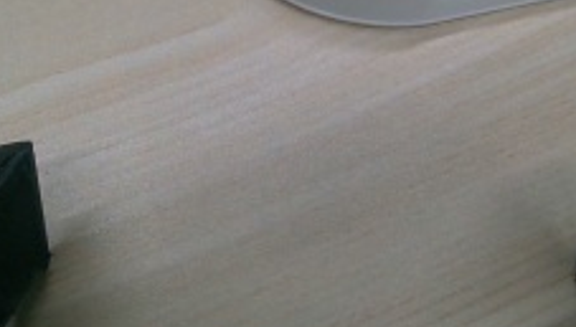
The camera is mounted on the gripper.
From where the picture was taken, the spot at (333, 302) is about 9.6 cm away.
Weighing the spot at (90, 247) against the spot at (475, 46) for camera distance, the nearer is the spot at (90, 247).
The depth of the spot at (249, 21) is 11.9 cm.
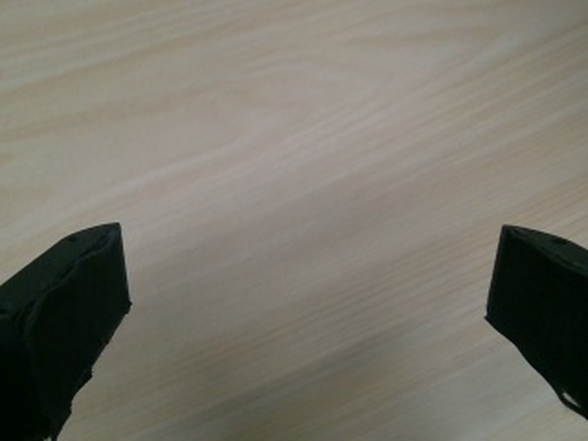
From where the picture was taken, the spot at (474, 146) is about 16.0 cm away.
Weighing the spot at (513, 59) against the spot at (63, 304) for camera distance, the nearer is the spot at (63, 304).
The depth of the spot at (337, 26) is 18.1 cm.
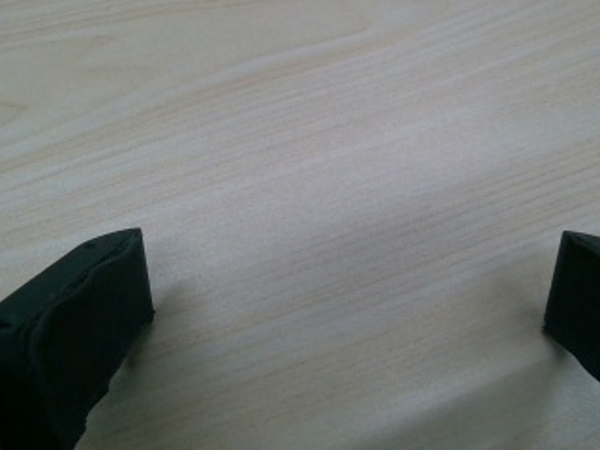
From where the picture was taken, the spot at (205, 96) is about 13.0 cm away.
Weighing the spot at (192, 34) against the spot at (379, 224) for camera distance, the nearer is the spot at (379, 224).
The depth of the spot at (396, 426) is 8.8 cm.
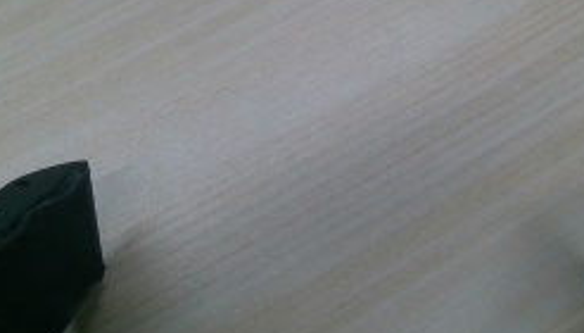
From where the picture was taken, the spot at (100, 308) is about 9.8 cm away.
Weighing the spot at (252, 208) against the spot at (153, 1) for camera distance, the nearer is the spot at (252, 208).
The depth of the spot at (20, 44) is 12.4 cm.
